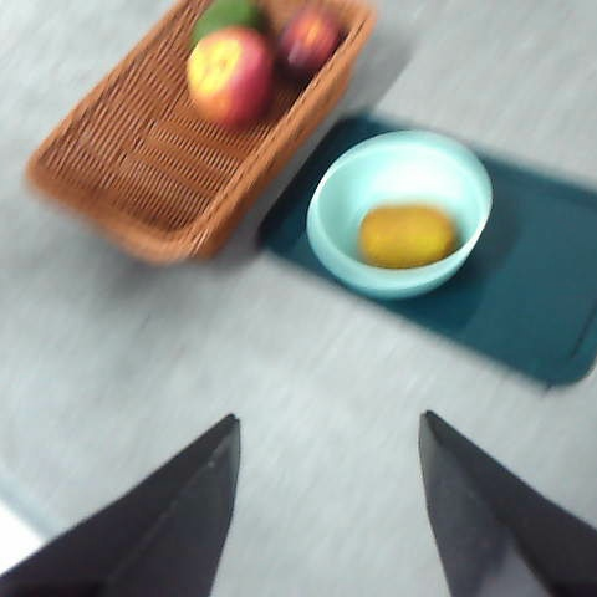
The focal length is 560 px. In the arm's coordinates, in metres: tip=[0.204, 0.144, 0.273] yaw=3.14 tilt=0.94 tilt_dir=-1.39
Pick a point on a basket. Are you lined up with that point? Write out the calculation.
Basket: at (173, 162)
Going straight down, the gripper lands at: (427, 562)
Gap right in the image ≈ -0.198 m
Gap up in the image ≈ 0.332 m
Image right, in the arm's axes = (cos(yaw), sin(yaw)) = (cos(3.14), sin(3.14)) = (-1.000, 0.002)
Image up, in the arm's axes = (-sin(yaw), cos(yaw)) = (-0.002, -1.000)
Move = gap right * image right + gap up * image up = -0.198 * (-1.000, 0.002) + 0.332 * (-0.002, -1.000) = (0.197, -0.332) m
New position = tip + move = (0.204, 0.144) + (0.197, -0.332) = (0.401, -0.188) m
Length of the move = sqrt(0.197^2 + (-0.332)^2) = 0.386 m
Lined up (within 0.02 m)? 0.386 >= 0.02, so no
